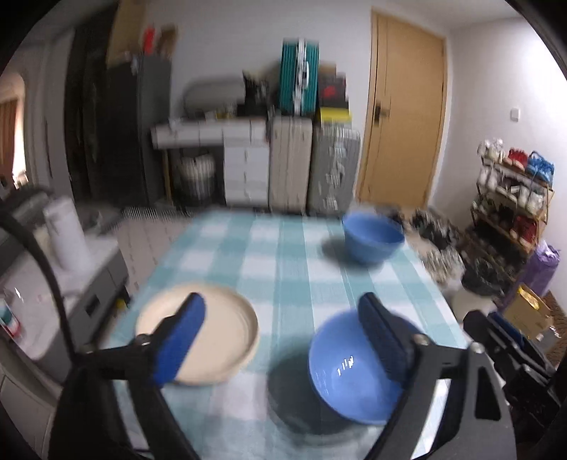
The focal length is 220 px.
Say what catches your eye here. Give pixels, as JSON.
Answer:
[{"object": "white container", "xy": [66, 234]}]

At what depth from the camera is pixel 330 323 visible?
255 millimetres

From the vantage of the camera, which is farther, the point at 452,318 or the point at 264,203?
the point at 264,203

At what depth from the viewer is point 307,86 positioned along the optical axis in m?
1.298

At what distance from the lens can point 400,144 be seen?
1.851m

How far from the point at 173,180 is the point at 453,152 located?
2860 millimetres

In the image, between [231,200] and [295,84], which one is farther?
[231,200]

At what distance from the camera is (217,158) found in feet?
5.724

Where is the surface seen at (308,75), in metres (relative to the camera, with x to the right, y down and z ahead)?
(0.194, -1.145, 1.253)

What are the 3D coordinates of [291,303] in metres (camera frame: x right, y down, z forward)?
(0.019, 0.130, 0.402)

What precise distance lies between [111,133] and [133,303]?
1.925 metres

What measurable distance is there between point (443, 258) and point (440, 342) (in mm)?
1155

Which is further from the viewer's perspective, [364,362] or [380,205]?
[380,205]

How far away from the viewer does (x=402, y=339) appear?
68mm

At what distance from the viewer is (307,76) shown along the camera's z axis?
1250 mm

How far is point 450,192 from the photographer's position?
1.770m

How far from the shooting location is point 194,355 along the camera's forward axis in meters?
0.272

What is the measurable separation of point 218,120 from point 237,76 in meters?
0.632
